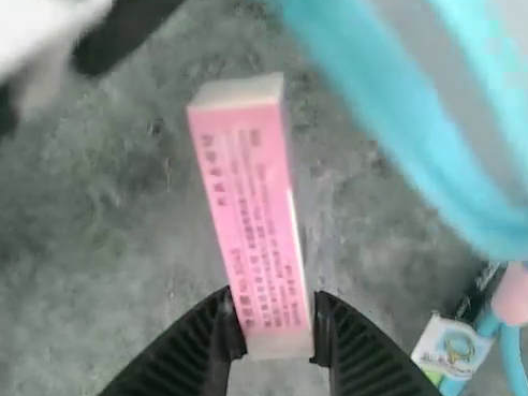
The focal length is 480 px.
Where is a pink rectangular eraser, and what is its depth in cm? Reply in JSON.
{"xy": [255, 206], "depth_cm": 10.8}
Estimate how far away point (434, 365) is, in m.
0.213
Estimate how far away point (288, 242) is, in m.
0.112
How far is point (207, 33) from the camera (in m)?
0.184
